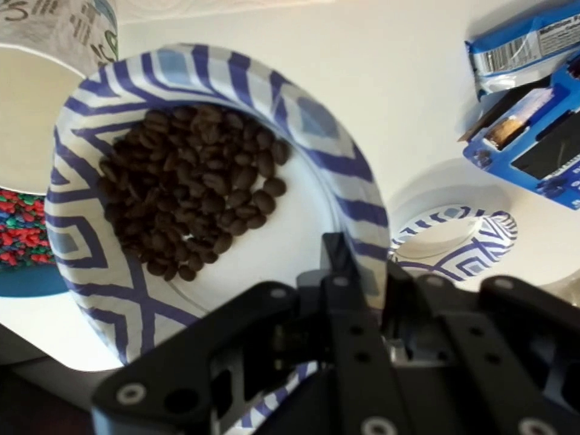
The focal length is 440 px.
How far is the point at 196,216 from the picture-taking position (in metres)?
0.181

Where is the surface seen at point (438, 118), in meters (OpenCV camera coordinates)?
(0.124, -0.083, 0.379)

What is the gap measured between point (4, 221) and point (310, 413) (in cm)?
34.3

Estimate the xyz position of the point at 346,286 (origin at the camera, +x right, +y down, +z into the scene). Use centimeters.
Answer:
(1.6, 2.0, 12.6)

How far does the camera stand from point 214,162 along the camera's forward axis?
0.168 meters

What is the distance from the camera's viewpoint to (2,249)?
0.363 meters

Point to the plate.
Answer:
(293, 242)

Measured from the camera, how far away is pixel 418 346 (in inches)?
4.23

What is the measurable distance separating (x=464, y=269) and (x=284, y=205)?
1.367ft

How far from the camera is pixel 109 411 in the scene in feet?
0.253

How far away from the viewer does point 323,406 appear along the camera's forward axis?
8.4cm

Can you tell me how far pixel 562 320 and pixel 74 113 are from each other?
162 millimetres

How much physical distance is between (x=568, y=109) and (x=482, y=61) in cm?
7.4

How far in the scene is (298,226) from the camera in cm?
18.0

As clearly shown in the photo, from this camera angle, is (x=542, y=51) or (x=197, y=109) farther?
(x=542, y=51)

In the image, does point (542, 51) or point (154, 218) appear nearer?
point (154, 218)

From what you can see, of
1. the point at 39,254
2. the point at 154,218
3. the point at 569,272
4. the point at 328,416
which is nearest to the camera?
the point at 328,416

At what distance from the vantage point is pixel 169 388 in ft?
0.279
